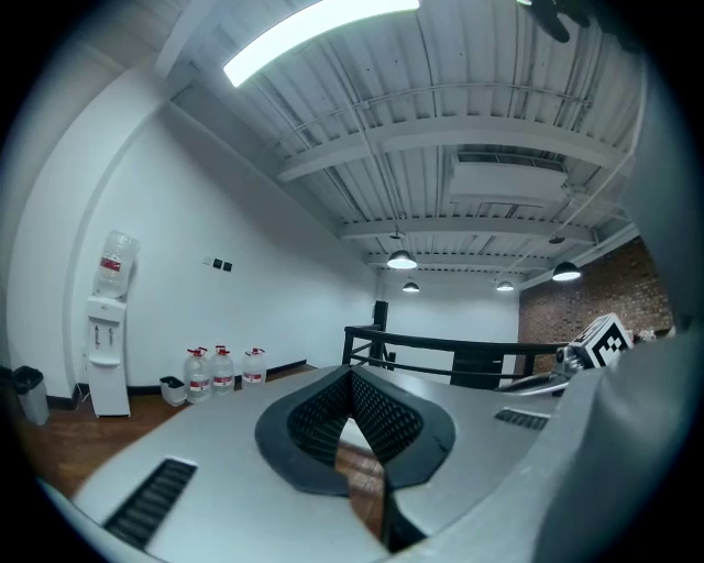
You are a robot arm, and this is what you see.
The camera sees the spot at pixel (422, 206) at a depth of 8 ft.
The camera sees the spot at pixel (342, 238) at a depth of 11 ft.
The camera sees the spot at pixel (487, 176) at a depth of 4 ft.
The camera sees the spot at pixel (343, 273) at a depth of 12 ft.
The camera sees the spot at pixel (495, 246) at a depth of 10 ft.
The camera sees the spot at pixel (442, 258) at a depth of 13 ft.
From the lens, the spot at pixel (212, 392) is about 4 ft away.
